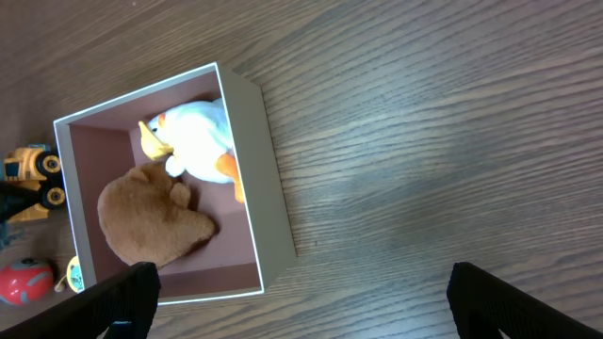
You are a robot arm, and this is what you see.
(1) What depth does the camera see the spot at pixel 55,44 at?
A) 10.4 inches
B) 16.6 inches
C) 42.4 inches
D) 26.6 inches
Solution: B)
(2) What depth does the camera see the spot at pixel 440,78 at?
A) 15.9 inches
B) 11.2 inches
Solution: B)
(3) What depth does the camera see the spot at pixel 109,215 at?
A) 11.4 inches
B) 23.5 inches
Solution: A)
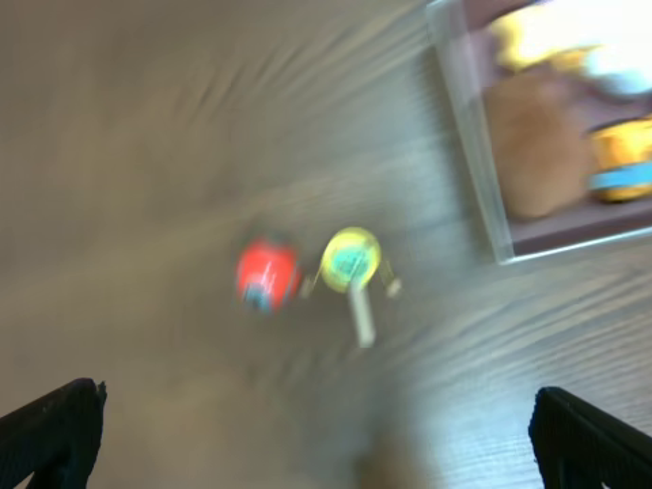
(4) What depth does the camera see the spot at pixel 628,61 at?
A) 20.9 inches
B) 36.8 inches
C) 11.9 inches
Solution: C)
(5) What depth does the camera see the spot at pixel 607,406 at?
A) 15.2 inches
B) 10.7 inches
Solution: A)
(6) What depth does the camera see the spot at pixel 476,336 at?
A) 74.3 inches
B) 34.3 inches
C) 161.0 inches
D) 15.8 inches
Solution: D)
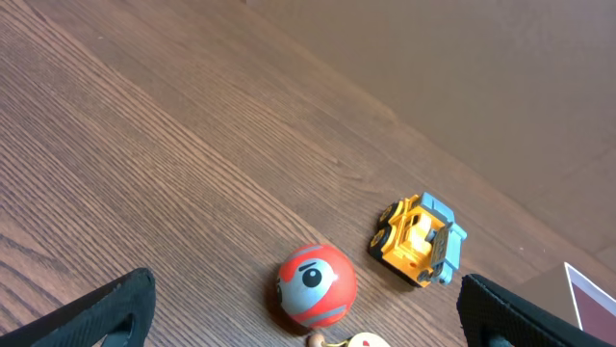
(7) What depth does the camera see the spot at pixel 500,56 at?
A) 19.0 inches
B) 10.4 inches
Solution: A)
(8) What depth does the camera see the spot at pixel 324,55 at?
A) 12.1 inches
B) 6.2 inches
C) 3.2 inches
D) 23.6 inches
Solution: D)
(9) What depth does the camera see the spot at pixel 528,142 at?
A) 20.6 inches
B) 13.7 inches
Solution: A)
